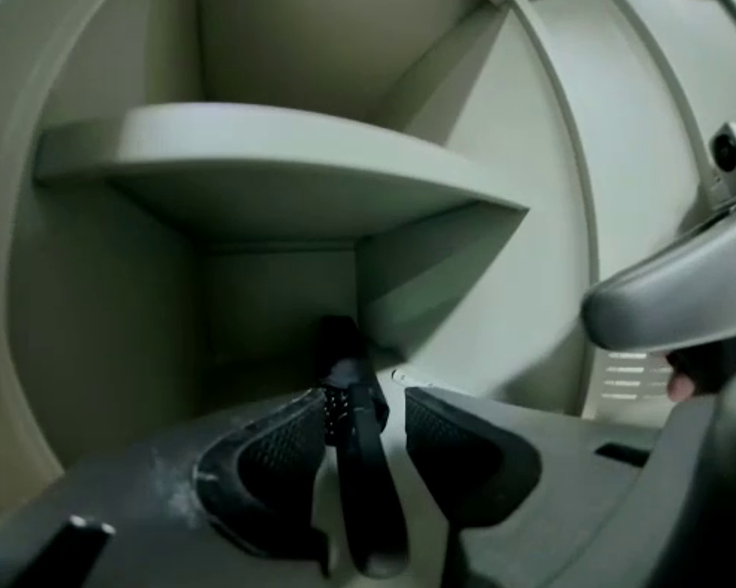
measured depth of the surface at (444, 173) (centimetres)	10.8
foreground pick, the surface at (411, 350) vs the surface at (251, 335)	surface at (411, 350)
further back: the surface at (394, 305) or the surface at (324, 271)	surface at (324, 271)
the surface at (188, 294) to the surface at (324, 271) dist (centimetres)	24.2
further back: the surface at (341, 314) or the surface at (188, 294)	surface at (341, 314)
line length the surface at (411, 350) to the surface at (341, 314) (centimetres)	18.2
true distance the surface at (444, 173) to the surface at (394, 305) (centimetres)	26.0
